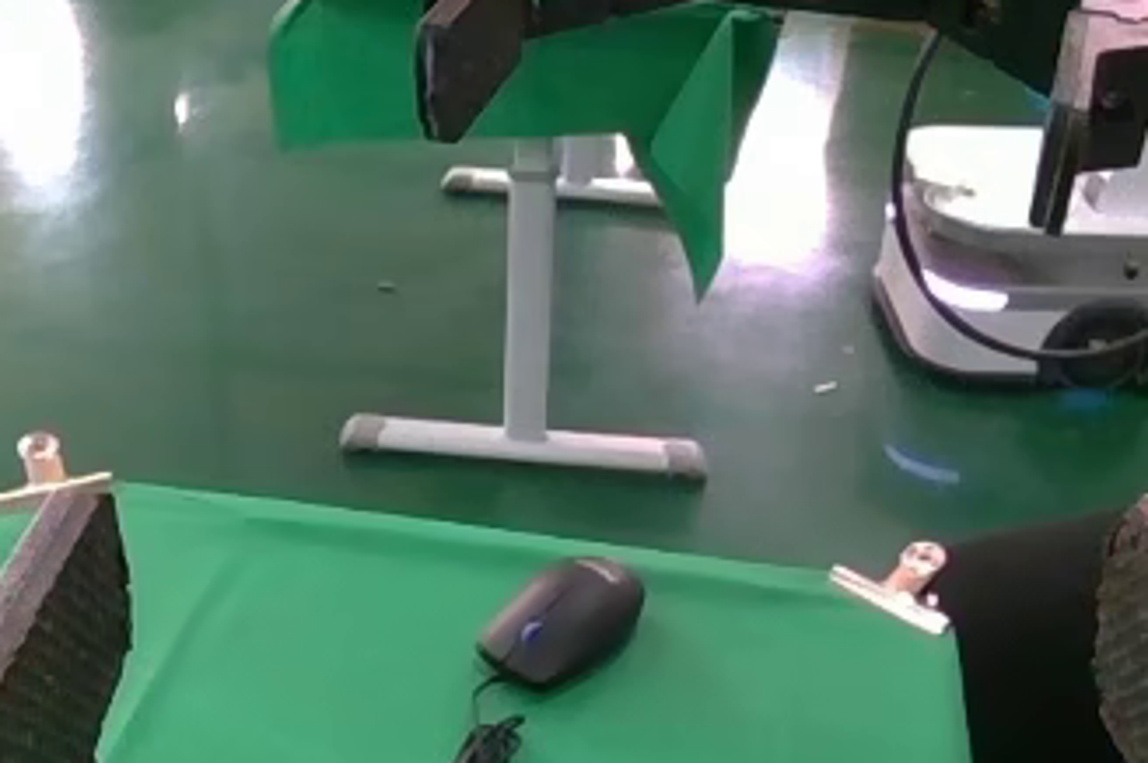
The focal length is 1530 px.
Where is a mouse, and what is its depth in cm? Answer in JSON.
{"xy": [565, 617], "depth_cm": 84.0}
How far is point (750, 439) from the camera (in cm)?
228.3
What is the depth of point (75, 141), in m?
3.180
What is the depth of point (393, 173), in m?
3.124
